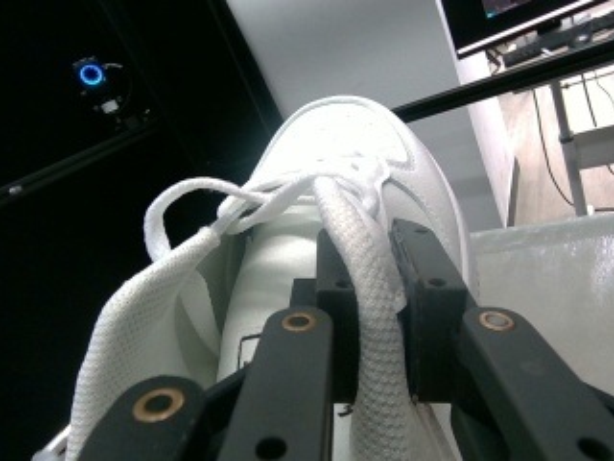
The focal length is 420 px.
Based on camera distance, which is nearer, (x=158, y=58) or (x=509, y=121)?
(x=158, y=58)

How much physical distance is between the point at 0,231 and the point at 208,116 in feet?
2.247

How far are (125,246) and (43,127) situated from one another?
38.4cm

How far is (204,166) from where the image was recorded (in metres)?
1.485

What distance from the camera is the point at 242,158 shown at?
4.820ft

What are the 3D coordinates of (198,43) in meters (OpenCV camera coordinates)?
(-0.351, -0.612, 1.384)

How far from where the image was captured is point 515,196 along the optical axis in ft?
6.341

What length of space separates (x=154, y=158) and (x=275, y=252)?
1.344 m

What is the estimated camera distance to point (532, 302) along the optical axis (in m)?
0.266

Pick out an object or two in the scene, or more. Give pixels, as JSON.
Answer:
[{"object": "laces", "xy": [210, 218]}]

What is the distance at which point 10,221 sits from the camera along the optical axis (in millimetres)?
1064

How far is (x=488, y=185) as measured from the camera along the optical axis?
5.189 feet

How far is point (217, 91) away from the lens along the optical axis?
139.7cm

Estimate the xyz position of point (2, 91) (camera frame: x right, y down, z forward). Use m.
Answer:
(-0.770, -0.354, 1.110)

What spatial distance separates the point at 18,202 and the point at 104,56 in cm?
53.0

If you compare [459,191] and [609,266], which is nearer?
[609,266]

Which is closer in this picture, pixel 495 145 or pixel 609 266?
pixel 609 266

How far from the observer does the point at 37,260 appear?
3.616ft
